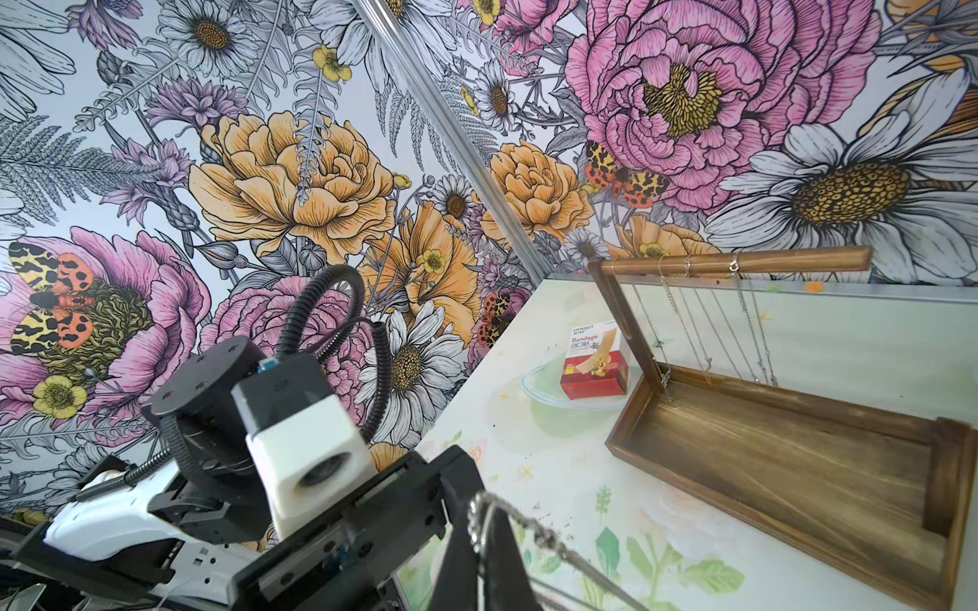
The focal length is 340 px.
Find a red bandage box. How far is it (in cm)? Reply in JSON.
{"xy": [596, 363], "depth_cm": 59.4}
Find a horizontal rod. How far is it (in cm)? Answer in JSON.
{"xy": [840, 257], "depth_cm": 25.5}
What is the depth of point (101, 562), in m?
0.327
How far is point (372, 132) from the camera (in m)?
0.734
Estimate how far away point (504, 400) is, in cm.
73.6
